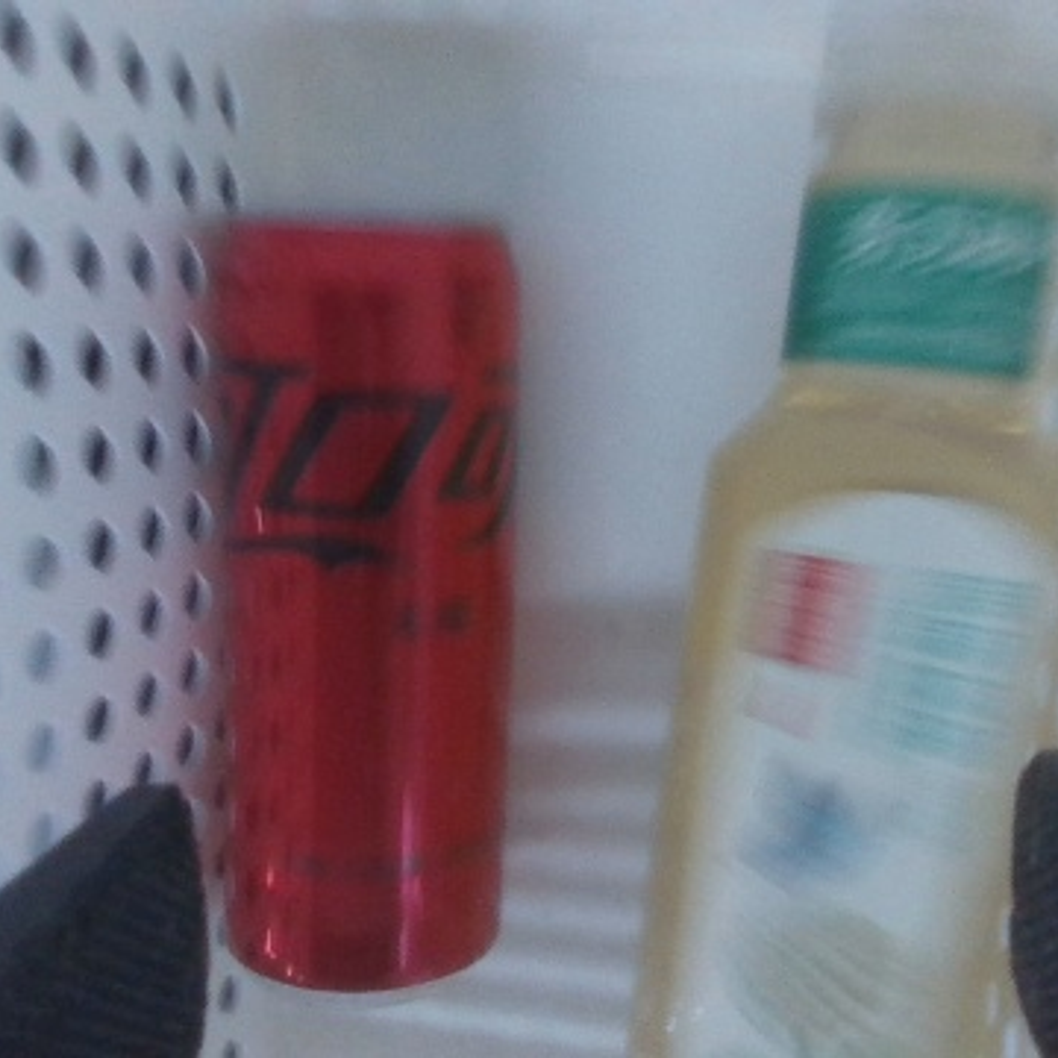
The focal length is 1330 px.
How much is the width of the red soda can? 2.0 in wide.
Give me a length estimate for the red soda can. Estimated 5.3 in.
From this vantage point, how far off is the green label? Looks like 7.9 in.
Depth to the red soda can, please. Somewhere near 9.0 in.
